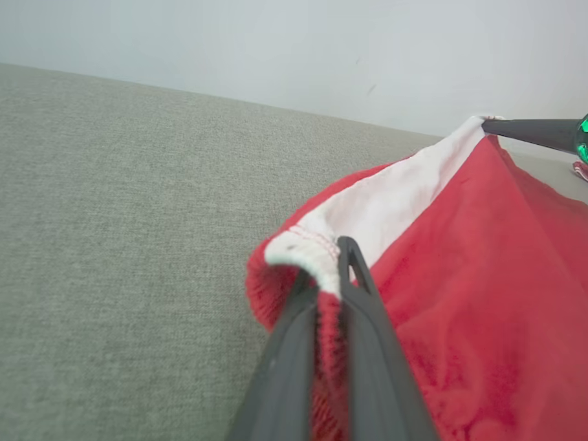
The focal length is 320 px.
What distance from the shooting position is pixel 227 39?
1.412ft

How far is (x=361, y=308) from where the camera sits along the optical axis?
72mm

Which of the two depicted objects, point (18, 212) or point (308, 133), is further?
point (308, 133)

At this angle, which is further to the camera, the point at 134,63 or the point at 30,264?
the point at 134,63

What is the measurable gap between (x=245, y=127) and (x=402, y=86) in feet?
1.158

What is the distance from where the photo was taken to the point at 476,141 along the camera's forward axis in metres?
0.266

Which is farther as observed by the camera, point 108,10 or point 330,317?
point 108,10

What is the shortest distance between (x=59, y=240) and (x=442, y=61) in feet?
1.821

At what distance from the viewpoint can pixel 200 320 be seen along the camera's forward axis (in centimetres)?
13.5

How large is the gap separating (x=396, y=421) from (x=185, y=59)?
488mm

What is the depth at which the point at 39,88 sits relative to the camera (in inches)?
10.15

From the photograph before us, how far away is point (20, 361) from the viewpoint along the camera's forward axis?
112mm

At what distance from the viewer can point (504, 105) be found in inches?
21.83

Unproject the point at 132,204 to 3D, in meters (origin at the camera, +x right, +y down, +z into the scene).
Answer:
(-0.085, -0.008, 0.175)

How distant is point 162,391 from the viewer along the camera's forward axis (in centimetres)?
11.3

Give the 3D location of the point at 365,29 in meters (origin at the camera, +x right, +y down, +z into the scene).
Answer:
(0.102, -0.275, 0.448)

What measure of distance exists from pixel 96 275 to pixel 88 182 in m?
0.066

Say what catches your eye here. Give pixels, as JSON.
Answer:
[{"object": "cloth", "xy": [495, 302]}]
